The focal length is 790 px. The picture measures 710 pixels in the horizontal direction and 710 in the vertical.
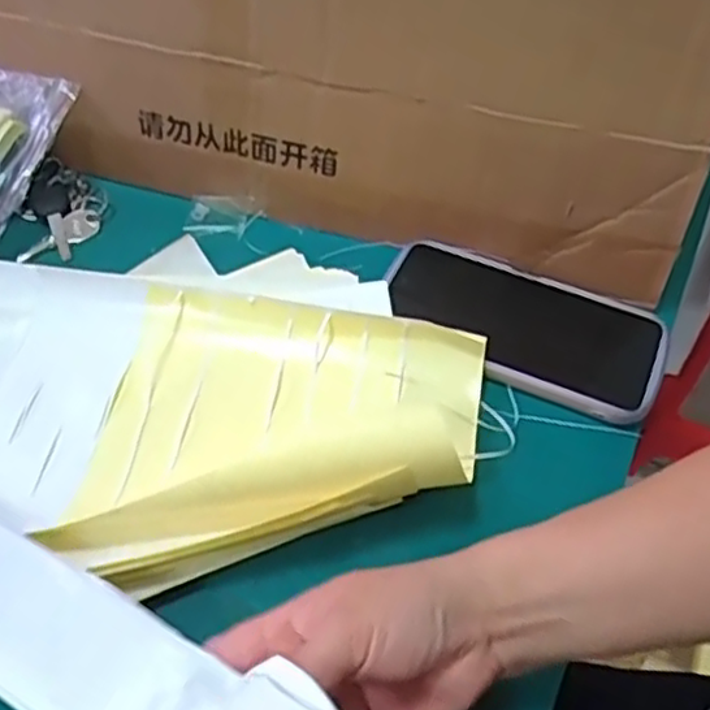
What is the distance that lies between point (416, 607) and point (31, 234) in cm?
39.1

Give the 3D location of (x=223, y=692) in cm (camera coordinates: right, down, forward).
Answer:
(-5.3, 13.4, 31.6)

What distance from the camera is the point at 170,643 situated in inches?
12.92

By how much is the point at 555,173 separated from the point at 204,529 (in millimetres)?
290

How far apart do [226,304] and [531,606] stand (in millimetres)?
253

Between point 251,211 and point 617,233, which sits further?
point 251,211

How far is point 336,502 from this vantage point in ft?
1.266

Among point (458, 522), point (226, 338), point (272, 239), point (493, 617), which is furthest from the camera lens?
point (272, 239)

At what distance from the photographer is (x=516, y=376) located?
0.462m

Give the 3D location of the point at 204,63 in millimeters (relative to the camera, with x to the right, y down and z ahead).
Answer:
(-97, -189, 508)

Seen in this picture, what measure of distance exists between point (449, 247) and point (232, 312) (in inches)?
5.88

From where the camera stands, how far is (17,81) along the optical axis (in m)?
0.556

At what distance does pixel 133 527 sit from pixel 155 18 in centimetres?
32.5

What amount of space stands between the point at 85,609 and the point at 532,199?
34.3 centimetres

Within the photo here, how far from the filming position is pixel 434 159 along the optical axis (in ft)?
1.627

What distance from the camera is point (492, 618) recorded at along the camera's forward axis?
0.320 metres

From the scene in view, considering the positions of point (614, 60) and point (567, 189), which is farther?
point (567, 189)

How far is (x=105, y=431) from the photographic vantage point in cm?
43.9

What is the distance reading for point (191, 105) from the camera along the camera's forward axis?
530mm

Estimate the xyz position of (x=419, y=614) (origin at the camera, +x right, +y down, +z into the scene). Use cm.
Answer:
(2.5, 10.0, 30.9)

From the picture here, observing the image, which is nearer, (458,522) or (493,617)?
(493,617)

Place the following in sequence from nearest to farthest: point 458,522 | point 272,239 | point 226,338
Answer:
point 458,522
point 226,338
point 272,239

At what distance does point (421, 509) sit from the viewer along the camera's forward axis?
0.414 metres
